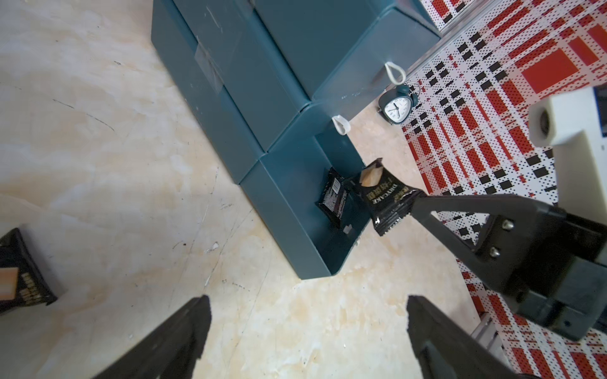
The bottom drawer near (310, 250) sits 137 mm from the gripper's fingertips.
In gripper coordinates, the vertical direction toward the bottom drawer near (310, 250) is down.
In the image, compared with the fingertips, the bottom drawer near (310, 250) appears higher.
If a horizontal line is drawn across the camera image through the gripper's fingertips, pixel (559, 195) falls above it.
